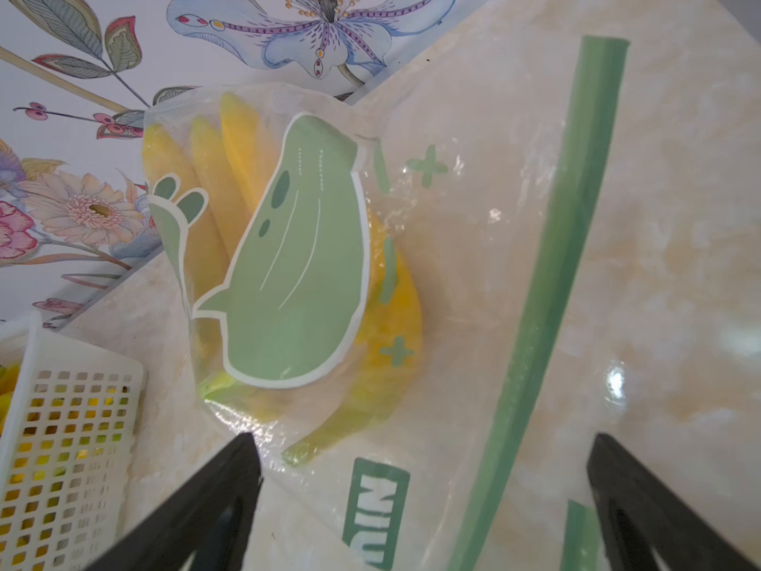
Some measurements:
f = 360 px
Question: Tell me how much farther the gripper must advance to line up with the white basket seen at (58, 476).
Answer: 126 mm

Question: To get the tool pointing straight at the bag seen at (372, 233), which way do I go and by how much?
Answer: 19 mm to the left, 44 mm up

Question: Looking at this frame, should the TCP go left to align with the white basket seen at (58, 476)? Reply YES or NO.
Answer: YES

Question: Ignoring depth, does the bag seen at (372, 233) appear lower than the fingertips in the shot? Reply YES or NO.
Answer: NO

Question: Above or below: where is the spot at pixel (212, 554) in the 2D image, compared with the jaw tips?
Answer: below

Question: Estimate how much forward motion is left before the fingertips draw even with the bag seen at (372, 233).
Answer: 40 mm

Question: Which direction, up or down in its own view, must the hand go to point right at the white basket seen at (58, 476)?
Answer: down

